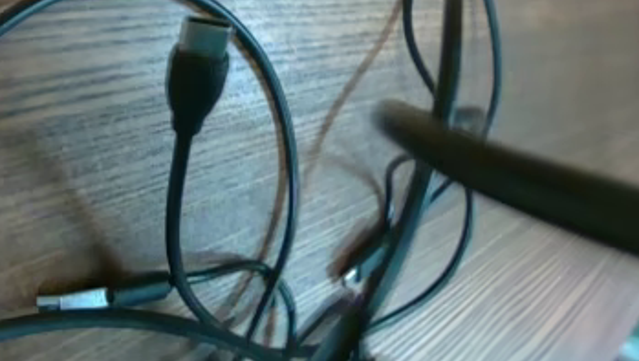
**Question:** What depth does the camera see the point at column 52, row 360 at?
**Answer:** Roughly 0.143 m from the viewpoint.

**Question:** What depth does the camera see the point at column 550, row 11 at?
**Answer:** Roughly 0.350 m from the viewpoint.

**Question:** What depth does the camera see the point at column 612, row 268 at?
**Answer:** Roughly 0.601 m from the viewpoint.

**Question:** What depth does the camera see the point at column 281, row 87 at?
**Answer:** Roughly 0.185 m from the viewpoint.

